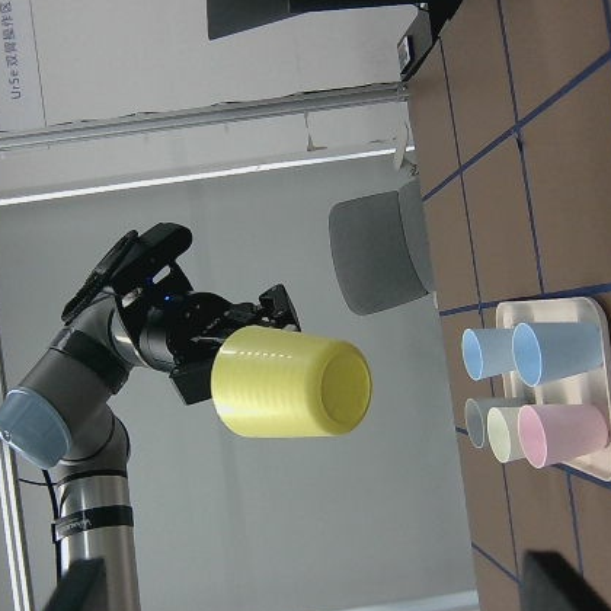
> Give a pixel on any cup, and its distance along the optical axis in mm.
x=287, y=384, 499 mm
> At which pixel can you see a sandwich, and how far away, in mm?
No sandwich in this image.
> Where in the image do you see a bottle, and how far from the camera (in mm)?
No bottle in this image.
